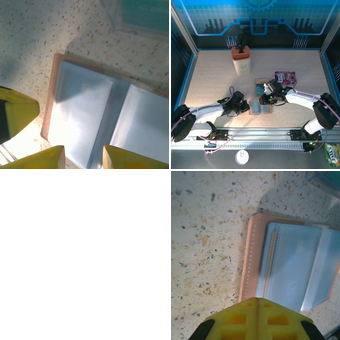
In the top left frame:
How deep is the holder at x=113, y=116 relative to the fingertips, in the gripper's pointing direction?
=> The holder at x=113, y=116: 0.040 metres.
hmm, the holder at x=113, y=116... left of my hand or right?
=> Right.
